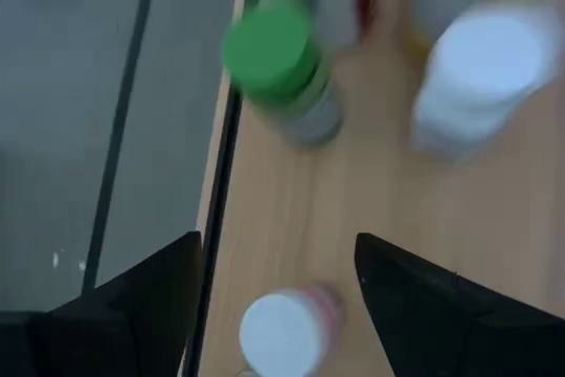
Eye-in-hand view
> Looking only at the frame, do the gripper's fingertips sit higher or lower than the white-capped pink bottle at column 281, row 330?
higher
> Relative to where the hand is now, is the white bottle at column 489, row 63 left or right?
right
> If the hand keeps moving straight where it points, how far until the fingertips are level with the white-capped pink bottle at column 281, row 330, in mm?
23
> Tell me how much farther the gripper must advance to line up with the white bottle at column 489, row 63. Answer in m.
0.038
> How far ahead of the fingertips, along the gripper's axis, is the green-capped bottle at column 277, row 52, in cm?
6.3
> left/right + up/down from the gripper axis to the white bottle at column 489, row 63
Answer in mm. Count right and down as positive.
[77, -58]
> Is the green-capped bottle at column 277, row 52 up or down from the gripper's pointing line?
up
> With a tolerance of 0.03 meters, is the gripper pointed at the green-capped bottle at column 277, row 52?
no
